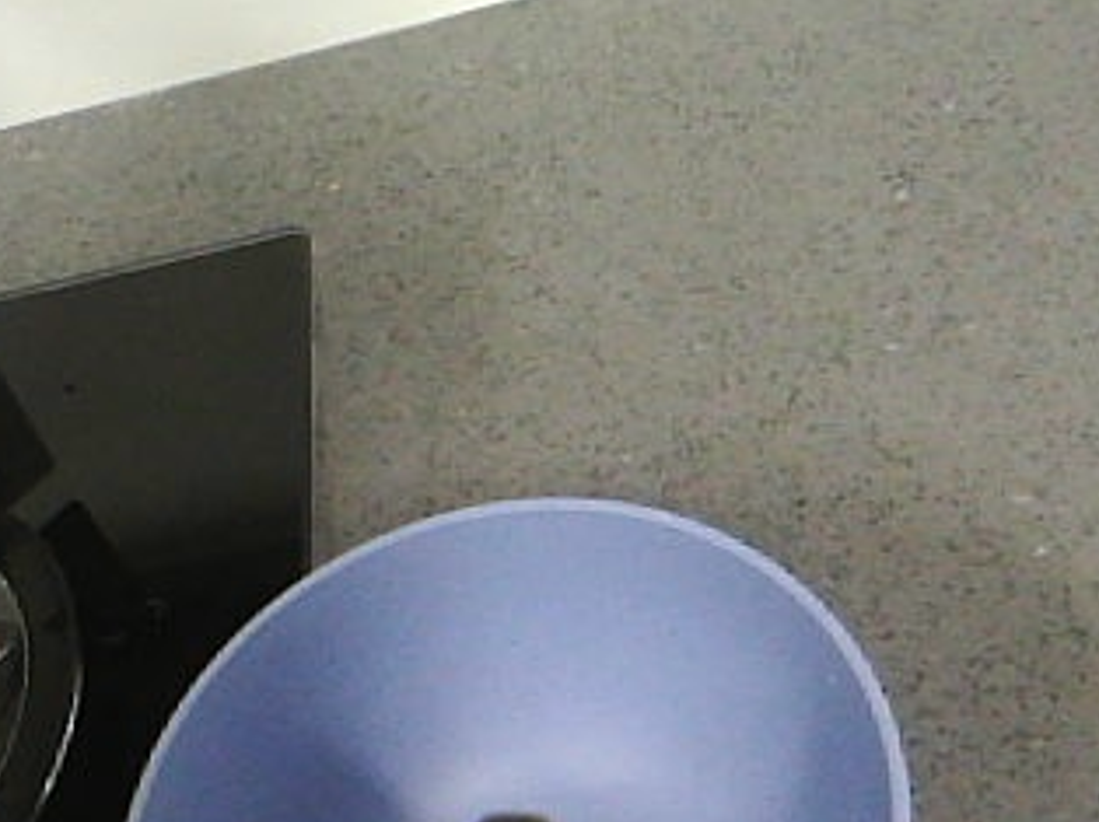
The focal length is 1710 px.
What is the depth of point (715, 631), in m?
0.364
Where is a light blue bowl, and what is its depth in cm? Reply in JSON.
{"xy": [600, 666], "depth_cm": 39.6}
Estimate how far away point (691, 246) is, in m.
0.511
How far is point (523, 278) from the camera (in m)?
0.519
